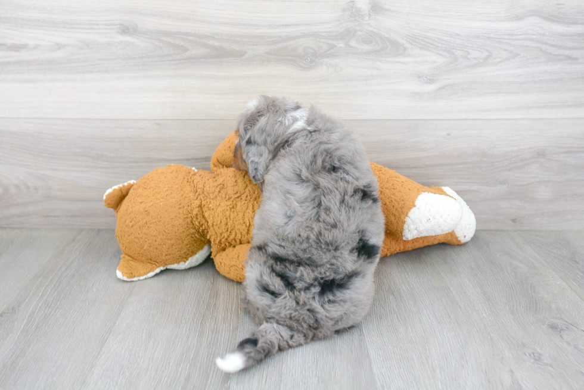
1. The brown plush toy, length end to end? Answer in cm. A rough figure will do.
About 50 cm.
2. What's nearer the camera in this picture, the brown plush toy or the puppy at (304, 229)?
The puppy.
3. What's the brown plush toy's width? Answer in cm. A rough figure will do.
About 20 cm.
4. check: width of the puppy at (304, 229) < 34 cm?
Yes.
